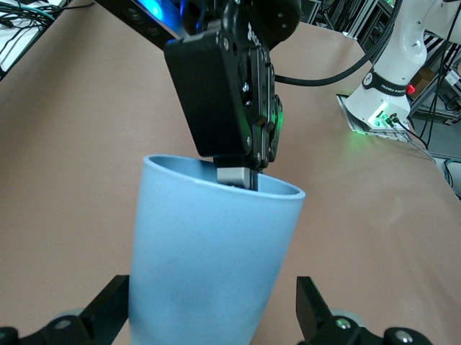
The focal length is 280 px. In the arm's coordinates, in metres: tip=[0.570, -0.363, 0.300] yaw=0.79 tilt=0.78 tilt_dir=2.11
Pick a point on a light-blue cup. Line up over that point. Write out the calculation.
Light-blue cup: at (210, 244)
Spot straight below the gripper: (215, 280)
Offset right in the picture ≈ -0.011 m
Offset up in the picture ≈ 0.001 m
Picture right, in the arm's axes = (cos(yaw), sin(yaw)) = (cos(0.79), sin(0.79)) = (0.704, 0.710)
Picture up, in the arm's axes = (-sin(yaw), cos(yaw)) = (-0.710, 0.704)
Move = offset right * picture right + offset up * picture up = -0.011 * (0.704, 0.710) + 0.001 * (-0.710, 0.704) = (-0.008, -0.007) m
Target = tip + move = (0.570, -0.363) + (-0.008, -0.007) = (0.562, -0.370) m
Length of the move = sqrt((-0.008)^2 + (-0.007)^2) = 0.011 m
Lined up before moving (within 0.02 m)? 0.011 < 0.02, so yes
